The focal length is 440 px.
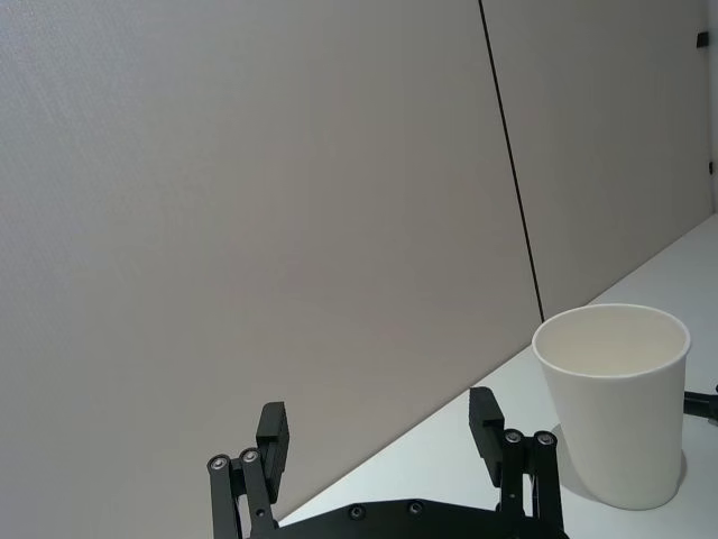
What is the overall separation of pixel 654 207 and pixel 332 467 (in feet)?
1.817

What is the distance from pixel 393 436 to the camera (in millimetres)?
419

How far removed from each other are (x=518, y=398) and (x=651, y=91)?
444mm

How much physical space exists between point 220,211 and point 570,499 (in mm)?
320

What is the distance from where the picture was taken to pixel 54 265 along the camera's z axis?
10.44 inches

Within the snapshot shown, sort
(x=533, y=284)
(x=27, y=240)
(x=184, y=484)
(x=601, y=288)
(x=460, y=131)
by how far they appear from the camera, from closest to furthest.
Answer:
(x=27, y=240)
(x=184, y=484)
(x=460, y=131)
(x=533, y=284)
(x=601, y=288)

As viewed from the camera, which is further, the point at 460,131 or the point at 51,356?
the point at 460,131

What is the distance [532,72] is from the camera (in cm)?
45.8

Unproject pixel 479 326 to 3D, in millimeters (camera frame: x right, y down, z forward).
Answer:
(125, 66, 465)

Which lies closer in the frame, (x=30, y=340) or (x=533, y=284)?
(x=30, y=340)

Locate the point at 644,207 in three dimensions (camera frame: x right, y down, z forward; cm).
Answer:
(38.8, -7.6, 59.9)

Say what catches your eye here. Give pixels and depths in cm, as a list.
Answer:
- grey wall (281, 202): 33.6 cm
- cup (616, 404): 24.7 cm

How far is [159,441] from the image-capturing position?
30.8cm

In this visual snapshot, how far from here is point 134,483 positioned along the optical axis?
0.301 m

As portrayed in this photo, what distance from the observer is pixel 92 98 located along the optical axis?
26.5 centimetres

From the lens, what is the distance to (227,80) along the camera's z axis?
0.998ft

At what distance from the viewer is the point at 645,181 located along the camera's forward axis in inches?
23.33

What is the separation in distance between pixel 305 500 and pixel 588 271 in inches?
16.68
